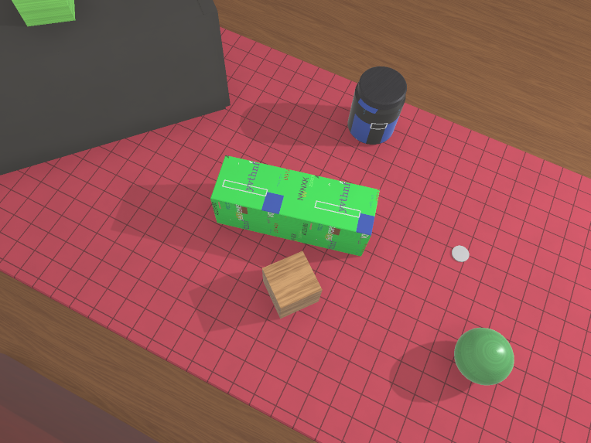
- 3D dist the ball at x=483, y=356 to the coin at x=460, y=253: 160 millimetres
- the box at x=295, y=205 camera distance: 600 millimetres
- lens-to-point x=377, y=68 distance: 665 millimetres
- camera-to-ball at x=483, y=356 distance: 546 millimetres
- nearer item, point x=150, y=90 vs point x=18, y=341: point x=150, y=90
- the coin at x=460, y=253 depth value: 662 millimetres
